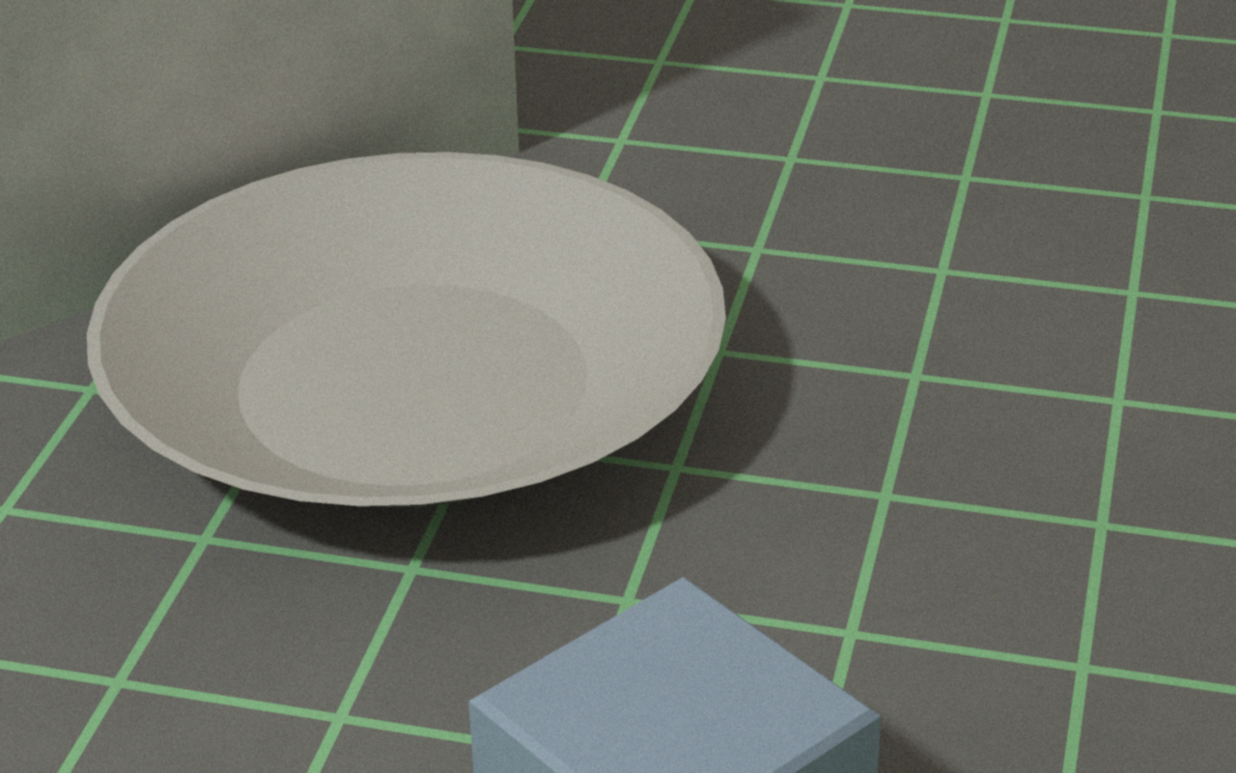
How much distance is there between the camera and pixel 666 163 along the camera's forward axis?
68.2 centimetres

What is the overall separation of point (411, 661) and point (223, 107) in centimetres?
17.6

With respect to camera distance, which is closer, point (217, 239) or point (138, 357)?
point (138, 357)

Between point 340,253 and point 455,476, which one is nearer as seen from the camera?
point 455,476

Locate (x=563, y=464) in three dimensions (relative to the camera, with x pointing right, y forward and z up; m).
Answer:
(-0.012, 0.530, -0.017)

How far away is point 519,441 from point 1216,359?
0.172 m

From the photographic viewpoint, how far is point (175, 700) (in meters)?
0.506

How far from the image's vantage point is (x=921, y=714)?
1.636 ft

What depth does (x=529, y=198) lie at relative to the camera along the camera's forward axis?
0.631 m

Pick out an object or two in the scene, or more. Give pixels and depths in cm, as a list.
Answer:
- plate (406,329): 60.9 cm

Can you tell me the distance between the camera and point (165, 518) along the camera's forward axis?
1.821 feet

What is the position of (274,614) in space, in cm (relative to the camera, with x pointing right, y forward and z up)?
(-7.4, 52.7, -4.9)

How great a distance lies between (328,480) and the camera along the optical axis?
0.556 meters

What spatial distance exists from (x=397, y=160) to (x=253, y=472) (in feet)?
0.410

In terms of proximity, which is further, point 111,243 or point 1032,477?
point 111,243

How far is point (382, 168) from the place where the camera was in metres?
0.637

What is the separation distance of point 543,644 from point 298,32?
7.50 inches

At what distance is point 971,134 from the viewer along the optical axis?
0.692 m
